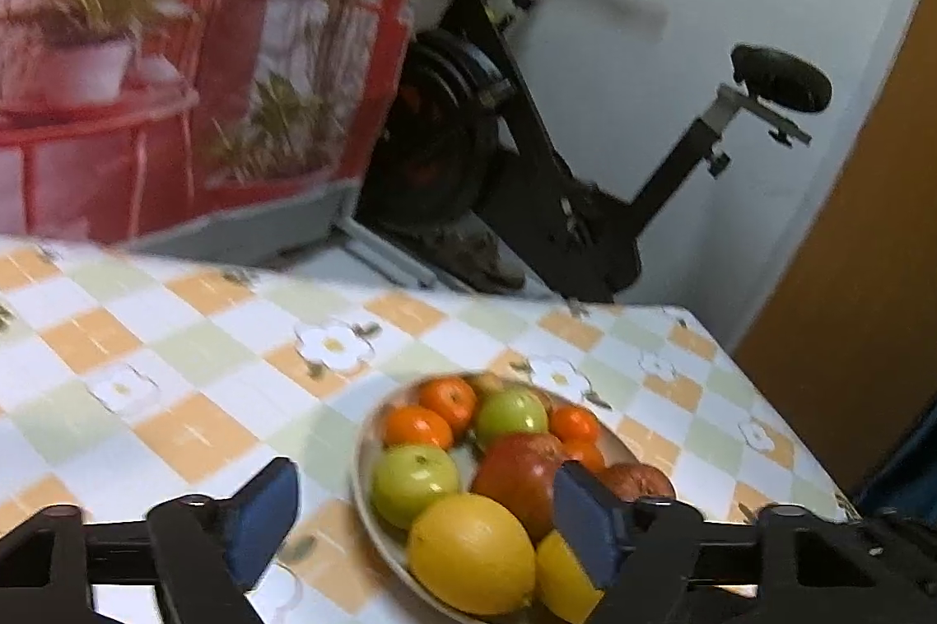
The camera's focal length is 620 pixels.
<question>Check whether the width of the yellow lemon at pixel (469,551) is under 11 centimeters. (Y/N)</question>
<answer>Y</answer>
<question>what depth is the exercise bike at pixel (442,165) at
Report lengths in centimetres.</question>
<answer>136.1</answer>
